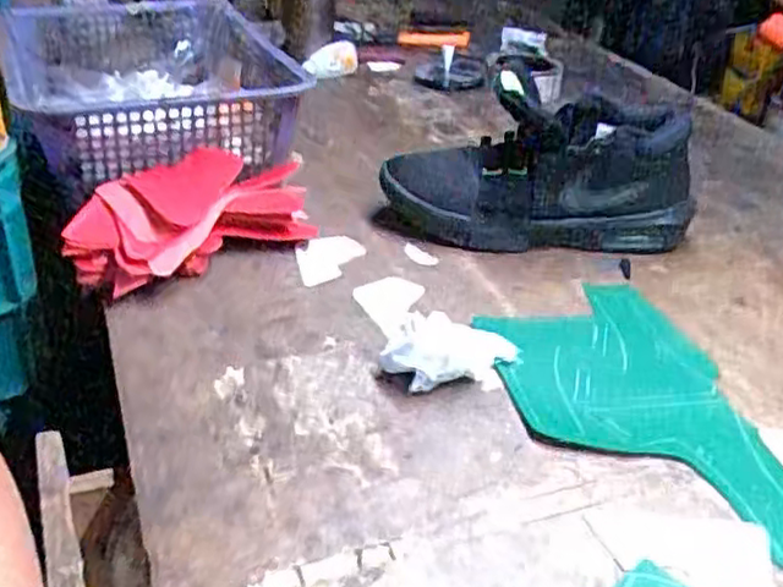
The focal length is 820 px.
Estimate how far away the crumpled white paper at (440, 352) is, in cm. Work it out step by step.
Edge pixels: (380, 352), (518, 352)
Real size across the line of sight ≈ 10.0 cm
Size in the image = 518 - 380 = 138 px
Distance = focal length · real size / size in the image = 820 · 10.0 / 138 = 59.4 cm
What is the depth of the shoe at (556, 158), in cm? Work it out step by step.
Edge pixels: (380, 166), (691, 186)
Real size across the line of sight ≈ 29.7 cm
Size in the image = √((691 - 380)² + (186 - 166)²) = 312 px
Distance = focal length · real size / size in the image = 820 · 29.7 / 312 = 78.1 cm
